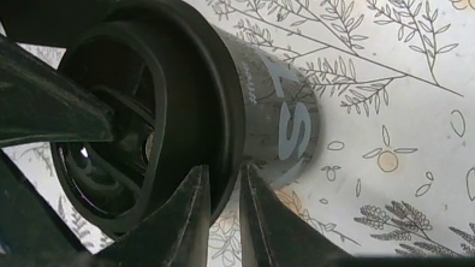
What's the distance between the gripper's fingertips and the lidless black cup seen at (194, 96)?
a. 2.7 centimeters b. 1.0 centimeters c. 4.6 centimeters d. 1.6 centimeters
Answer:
a
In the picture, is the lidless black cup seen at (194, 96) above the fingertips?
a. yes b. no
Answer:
a
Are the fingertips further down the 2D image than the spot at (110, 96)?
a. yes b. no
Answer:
a
